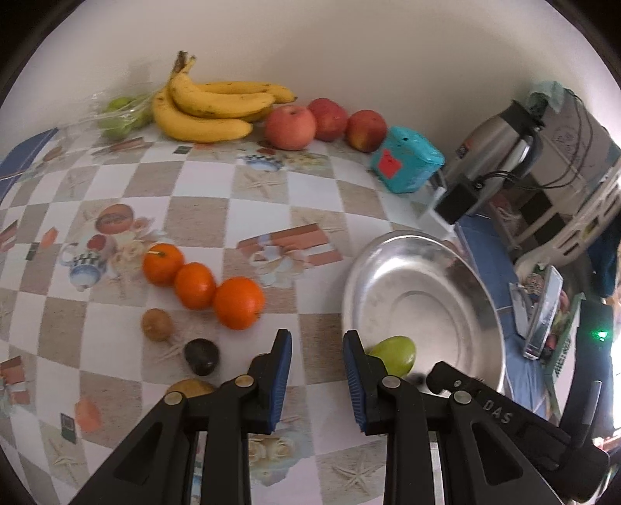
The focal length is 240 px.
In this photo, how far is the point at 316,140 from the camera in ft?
1.153

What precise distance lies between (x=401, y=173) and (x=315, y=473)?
1.214ft

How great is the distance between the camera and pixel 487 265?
0.350 m

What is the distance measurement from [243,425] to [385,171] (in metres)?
0.362

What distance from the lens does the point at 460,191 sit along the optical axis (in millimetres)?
261

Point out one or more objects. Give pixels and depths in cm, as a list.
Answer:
- checkered cloth (202, 218): 21.5 cm
- steel bowl (458, 264): 27.0 cm
- dark fruit (201, 356): 14.4 cm
- teal box (406, 159): 29.0 cm
- brown fruit (156, 324): 14.0 cm

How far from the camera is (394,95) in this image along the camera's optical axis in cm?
35.7

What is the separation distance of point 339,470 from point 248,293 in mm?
163

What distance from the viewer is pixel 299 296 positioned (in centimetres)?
21.2

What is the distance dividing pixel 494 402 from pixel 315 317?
157mm

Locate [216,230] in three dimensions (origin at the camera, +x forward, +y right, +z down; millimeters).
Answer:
(214, -95, -41)

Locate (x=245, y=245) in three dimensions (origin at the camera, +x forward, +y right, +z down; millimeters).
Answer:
(217, -65, -26)

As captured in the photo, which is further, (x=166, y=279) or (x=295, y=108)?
(x=295, y=108)

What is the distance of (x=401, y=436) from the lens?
0.168ft

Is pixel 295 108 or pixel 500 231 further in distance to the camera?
pixel 500 231

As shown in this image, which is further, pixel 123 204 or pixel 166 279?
pixel 123 204

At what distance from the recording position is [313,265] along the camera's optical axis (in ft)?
0.756

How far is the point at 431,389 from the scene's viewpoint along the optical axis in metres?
0.183
